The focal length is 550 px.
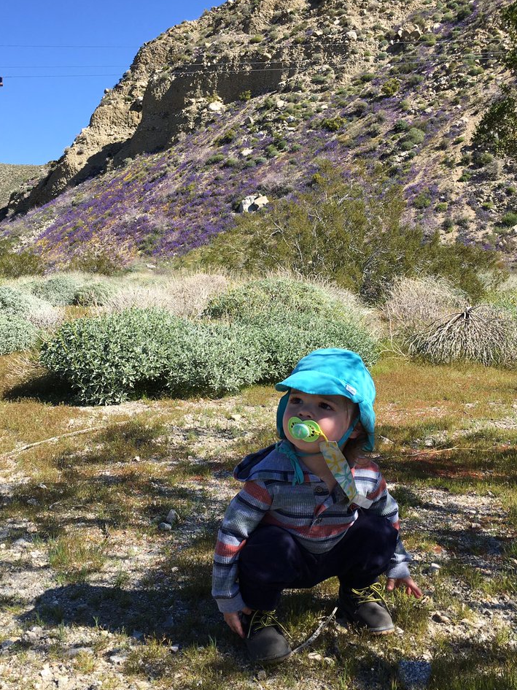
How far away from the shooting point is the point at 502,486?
4557mm

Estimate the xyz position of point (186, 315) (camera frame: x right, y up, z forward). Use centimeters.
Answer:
(-149, 60, 1134)

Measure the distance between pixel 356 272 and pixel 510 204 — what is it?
42.2 ft

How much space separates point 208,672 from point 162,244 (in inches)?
1088

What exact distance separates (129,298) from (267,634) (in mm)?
9950

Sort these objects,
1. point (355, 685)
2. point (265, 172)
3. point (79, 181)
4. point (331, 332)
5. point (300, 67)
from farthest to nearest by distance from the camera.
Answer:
1. point (79, 181)
2. point (300, 67)
3. point (265, 172)
4. point (331, 332)
5. point (355, 685)

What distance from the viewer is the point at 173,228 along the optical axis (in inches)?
1176

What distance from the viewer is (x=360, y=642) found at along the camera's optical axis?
2.58 metres

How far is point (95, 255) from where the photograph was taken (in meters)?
29.7

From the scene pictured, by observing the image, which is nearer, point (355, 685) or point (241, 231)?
point (355, 685)

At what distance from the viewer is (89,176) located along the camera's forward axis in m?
44.3

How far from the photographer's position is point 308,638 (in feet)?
8.26

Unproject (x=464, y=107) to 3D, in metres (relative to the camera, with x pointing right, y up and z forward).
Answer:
(10.40, 11.97, 28.91)

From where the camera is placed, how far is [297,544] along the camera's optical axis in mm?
2331

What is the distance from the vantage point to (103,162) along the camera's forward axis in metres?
44.6

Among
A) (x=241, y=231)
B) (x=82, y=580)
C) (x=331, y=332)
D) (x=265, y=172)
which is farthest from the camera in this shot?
(x=265, y=172)

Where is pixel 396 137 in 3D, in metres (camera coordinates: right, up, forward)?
(7.10, 10.71, 29.37)

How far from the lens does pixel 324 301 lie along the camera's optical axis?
11.2 m

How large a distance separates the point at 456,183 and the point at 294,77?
17.4 m

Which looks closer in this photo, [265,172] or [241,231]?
[241,231]

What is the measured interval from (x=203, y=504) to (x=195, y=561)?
0.93 metres

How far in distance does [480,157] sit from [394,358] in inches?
764
